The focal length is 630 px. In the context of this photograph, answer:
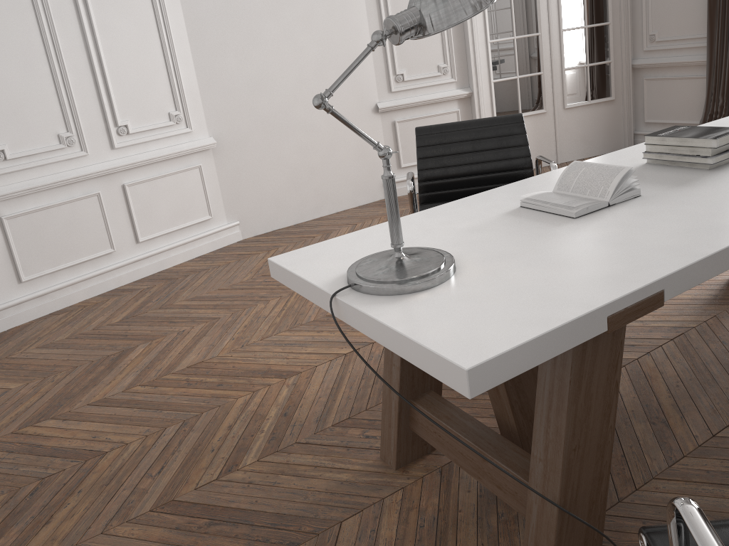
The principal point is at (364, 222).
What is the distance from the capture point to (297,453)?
2.16 m

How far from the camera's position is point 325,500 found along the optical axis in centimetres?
191

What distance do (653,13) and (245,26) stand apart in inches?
140

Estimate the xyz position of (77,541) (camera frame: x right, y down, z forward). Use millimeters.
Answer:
(-862, 963, 1894)

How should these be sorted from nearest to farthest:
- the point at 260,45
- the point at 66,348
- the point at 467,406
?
the point at 467,406
the point at 66,348
the point at 260,45

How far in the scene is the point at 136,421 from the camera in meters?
2.51

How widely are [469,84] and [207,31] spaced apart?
2249mm

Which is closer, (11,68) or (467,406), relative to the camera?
(467,406)

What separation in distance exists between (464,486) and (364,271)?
2.68 ft

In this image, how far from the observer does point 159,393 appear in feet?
8.86

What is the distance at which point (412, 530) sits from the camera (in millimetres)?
1744

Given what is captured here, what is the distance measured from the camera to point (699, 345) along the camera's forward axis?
2.45 metres

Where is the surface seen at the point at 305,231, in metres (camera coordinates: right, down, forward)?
(-0.46, 0.07, 4.82)

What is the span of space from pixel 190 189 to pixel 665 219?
137 inches

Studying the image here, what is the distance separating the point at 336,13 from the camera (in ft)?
16.2

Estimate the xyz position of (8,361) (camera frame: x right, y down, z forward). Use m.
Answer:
(-1.84, 0.72, 3.25)

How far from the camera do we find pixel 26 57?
12.0ft

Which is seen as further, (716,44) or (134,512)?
(716,44)

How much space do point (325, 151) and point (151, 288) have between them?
1.78m

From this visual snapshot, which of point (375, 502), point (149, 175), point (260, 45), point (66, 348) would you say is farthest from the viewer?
point (260, 45)

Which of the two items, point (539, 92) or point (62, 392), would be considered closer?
point (62, 392)

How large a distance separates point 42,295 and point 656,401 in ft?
11.1

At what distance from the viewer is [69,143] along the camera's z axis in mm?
3870
